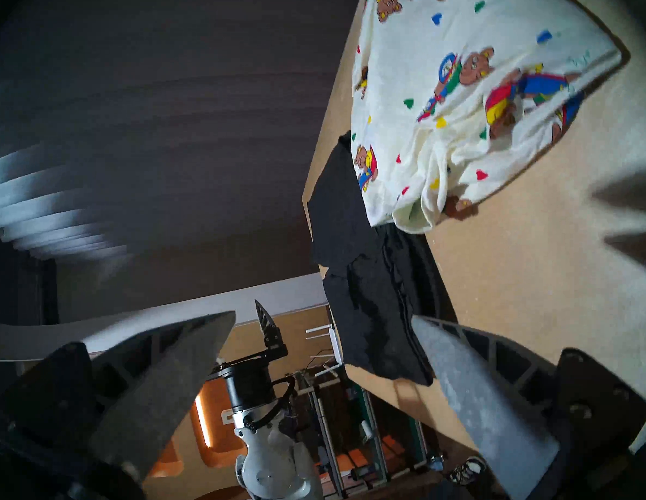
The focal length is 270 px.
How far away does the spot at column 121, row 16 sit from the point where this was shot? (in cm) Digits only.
56.3
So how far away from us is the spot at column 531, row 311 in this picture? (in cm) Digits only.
19.1
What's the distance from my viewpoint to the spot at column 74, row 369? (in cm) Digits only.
4.6
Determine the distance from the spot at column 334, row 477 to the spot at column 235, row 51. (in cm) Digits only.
219.2
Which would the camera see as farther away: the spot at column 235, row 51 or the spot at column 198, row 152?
spot at column 198, row 152
